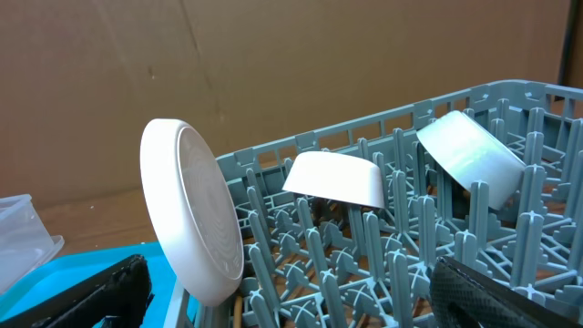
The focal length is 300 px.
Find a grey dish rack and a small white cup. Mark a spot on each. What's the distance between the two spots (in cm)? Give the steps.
Grey dish rack: pixel (331, 278), depth ≈ 20.4 cm
Small white cup: pixel (470, 154), depth ≈ 27.8 cm
Difference in the image plane ≈ 16.7 cm
Depth difference = 27.8 − 20.4 = 7.4 cm
Distance = √(difference in the image plane² + depth difference²) = √(16.7² + 7.4²) = 18.3 cm
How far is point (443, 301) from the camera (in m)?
0.088
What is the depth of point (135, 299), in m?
0.087
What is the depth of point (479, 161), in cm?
27.4
